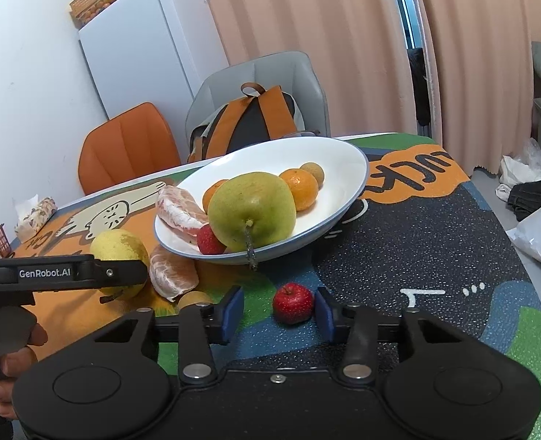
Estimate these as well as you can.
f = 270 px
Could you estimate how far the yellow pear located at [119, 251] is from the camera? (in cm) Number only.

19.5

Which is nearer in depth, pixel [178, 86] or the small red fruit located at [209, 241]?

small red fruit located at [209, 241]

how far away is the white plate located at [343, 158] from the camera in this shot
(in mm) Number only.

256

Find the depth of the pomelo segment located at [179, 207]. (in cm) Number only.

23.2

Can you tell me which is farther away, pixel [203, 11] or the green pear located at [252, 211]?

pixel [203, 11]

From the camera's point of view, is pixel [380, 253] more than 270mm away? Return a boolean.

false

